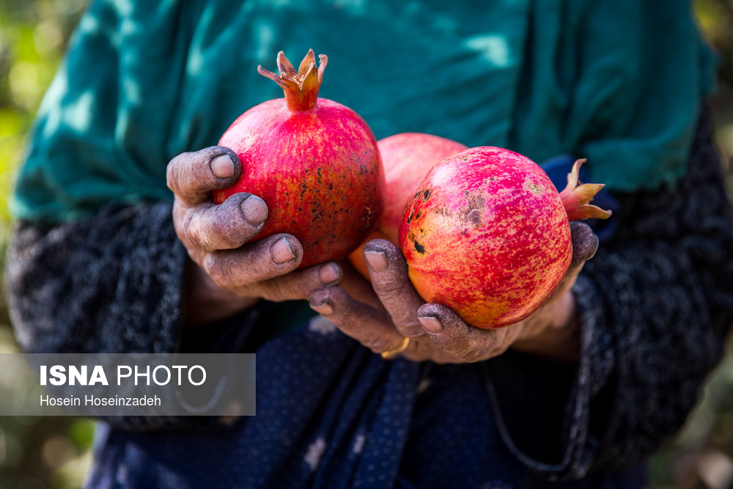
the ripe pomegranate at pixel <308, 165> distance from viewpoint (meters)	0.454
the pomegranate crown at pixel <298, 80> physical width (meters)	0.033
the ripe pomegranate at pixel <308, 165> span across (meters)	0.088
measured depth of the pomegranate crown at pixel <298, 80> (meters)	0.455
